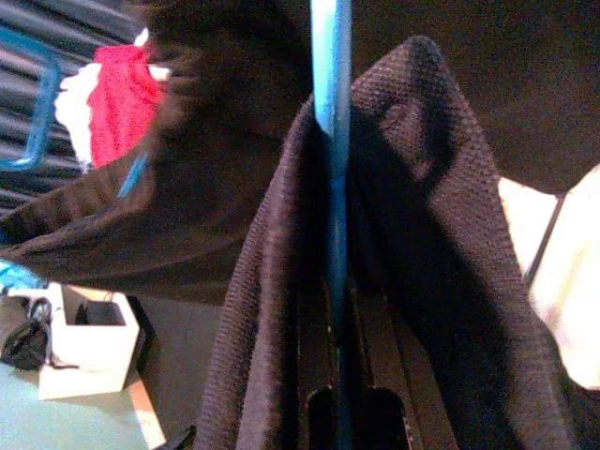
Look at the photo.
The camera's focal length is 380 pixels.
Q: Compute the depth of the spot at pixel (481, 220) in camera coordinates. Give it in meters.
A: Estimated at 0.08 m.
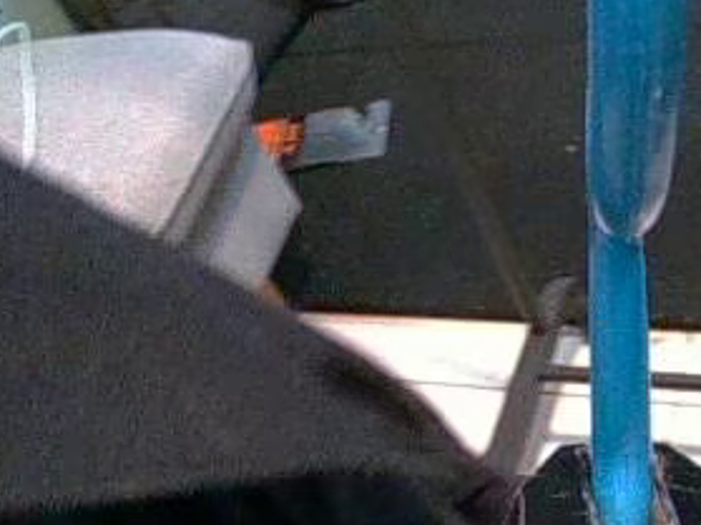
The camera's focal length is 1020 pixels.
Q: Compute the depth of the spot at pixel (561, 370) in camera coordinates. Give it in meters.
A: Estimated at 0.86 m.
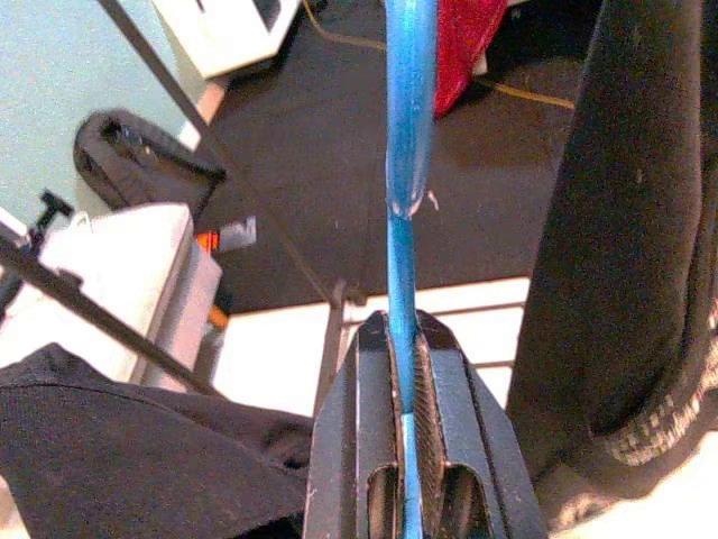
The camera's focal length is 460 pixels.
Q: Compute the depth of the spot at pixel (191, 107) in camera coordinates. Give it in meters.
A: Estimated at 0.60 m.
